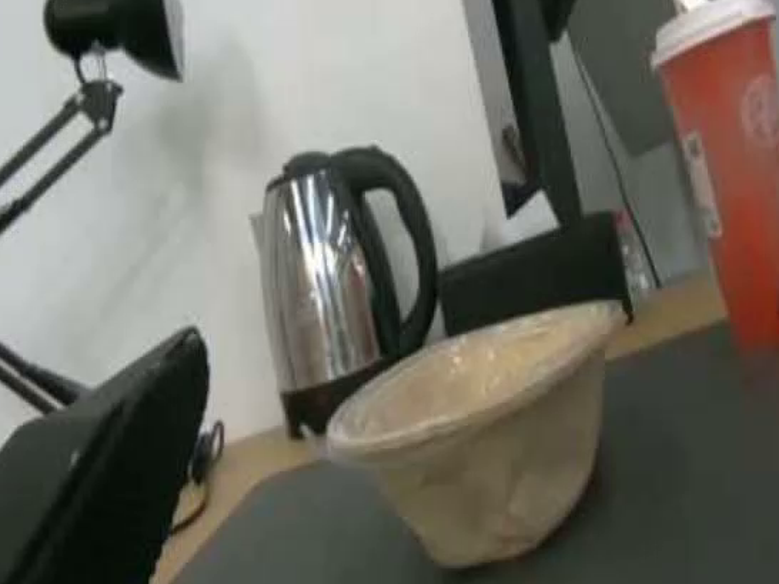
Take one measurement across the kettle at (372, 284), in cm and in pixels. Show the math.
Physical size ≈ 19.5 cm
Opposite edges: (264, 300), (435, 276)
Apparent size = √((435 − 264)² + (300 − 276)²) = 173 px
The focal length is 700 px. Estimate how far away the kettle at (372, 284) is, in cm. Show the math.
Depth = focal length × physical size ÷ apparent size = 700 × 19.5 ÷ 173 = 78.9 cm
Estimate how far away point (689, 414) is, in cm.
43.1
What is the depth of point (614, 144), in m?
2.872
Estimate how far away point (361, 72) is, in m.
0.901
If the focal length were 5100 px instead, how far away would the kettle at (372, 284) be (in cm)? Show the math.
Depth = focal length × physical size ÷ apparent size = 5100 × 19.5 ÷ 173 = 574.9 cm
